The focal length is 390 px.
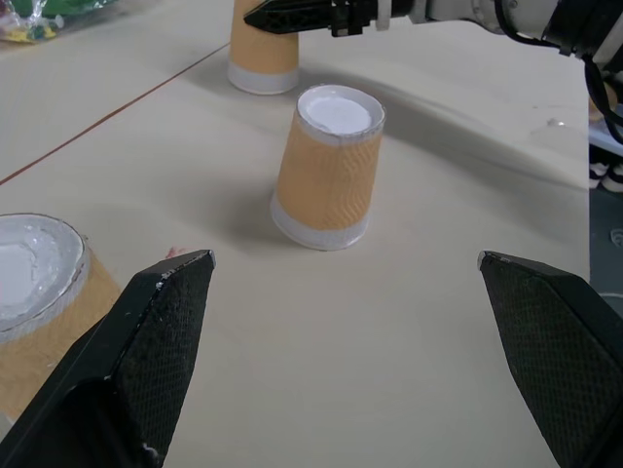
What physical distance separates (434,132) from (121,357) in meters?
0.351

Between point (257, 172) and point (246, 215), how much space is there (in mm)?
44

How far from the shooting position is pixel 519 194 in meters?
0.321

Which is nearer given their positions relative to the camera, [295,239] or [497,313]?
[497,313]

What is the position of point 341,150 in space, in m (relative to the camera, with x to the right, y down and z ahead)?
(0.016, -0.045, 0.209)

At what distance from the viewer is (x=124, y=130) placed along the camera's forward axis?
0.989 feet

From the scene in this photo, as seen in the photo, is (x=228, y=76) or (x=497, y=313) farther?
(x=228, y=76)

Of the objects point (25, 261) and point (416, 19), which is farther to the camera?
point (416, 19)

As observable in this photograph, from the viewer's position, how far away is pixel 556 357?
70 mm

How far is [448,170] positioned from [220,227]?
195mm

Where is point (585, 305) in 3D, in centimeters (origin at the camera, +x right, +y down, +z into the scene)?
(4.8, 1.2, 6.7)

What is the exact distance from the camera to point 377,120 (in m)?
0.219

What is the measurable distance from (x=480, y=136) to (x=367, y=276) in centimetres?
21.0

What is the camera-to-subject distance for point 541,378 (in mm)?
75

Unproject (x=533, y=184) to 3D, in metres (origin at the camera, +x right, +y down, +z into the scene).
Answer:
(0.191, -0.043, 0.332)

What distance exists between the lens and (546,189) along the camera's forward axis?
33.0cm

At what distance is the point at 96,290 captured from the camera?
0.151 metres

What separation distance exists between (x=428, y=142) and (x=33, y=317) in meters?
0.314

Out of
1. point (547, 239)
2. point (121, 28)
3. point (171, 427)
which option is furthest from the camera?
point (121, 28)

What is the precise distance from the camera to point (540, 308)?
0.245 ft

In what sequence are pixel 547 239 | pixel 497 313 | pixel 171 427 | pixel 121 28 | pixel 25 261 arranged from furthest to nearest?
1. pixel 121 28
2. pixel 547 239
3. pixel 25 261
4. pixel 497 313
5. pixel 171 427

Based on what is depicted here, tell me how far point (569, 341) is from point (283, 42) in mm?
328

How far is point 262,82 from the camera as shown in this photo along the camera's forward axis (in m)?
0.347
